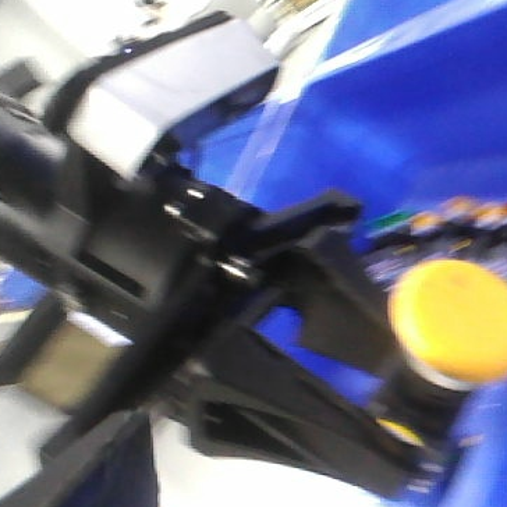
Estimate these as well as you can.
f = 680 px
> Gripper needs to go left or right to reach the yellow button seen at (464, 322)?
Confirmed: right.
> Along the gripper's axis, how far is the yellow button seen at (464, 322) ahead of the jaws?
0.065 m along the approach axis.
